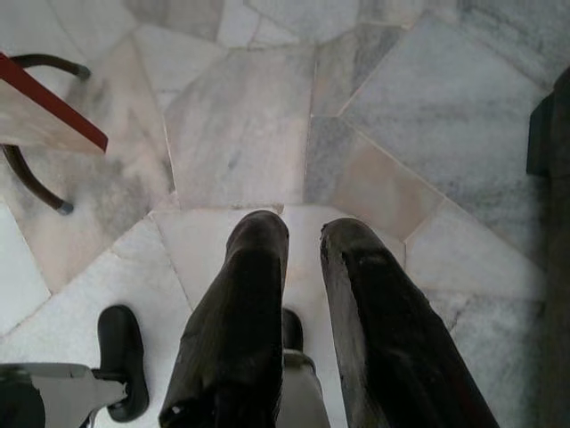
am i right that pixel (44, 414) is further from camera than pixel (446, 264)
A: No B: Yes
A
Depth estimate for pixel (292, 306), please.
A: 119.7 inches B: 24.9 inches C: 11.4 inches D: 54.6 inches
B
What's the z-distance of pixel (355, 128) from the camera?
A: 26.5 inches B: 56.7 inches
A
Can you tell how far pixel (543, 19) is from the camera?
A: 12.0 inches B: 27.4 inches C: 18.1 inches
B
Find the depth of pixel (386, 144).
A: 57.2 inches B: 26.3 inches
B
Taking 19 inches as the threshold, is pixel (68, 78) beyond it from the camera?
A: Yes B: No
A
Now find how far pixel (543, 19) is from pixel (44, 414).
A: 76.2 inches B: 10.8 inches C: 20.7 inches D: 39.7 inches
D
